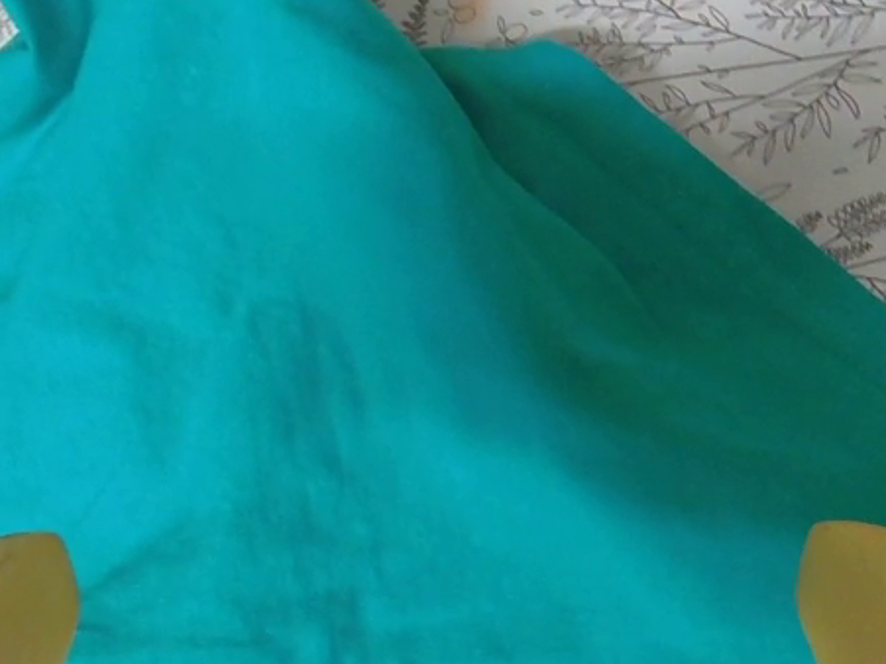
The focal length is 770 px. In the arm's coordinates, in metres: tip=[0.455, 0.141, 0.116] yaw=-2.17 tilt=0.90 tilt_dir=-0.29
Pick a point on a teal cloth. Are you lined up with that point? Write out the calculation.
Teal cloth: at (386, 360)
Spot straight below the gripper: (571, 577)
Offset right in the image ≈ -0.037 m
Offset up in the image ≈ 0.050 m
Image right, in the arm's axes = (cos(yaw), sin(yaw)) = (cos(-2.17), sin(-2.17)) = (-0.564, -0.826)
Image up, in the arm's axes = (-sin(yaw), cos(yaw)) = (0.826, -0.564)
Move = offset right × image right + offset up × image up = -0.037 × (-0.564, -0.826) + 0.050 × (0.826, -0.564) = (0.062, 0.002) m
New position = tip + move = (0.455, 0.141) + (0.062, 0.002) = (0.517, 0.143) m
Distance to move = √(0.062² + 0.002²) = 0.062 m
Lined up (within 0.02 m)? 0.062 ≥ 0.02, so no
